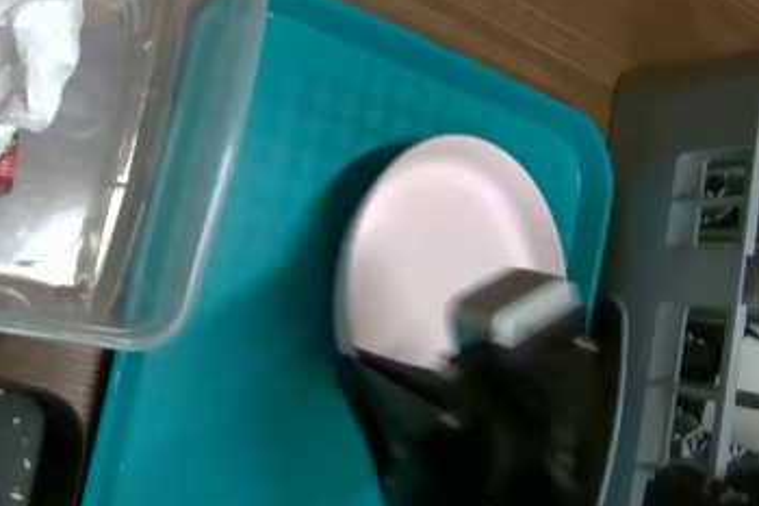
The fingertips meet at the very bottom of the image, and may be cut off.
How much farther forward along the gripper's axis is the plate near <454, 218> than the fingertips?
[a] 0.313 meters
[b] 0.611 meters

a

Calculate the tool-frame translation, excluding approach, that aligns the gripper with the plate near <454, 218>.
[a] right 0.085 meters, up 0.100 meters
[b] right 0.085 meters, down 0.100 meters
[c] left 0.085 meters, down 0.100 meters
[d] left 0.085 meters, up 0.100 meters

b

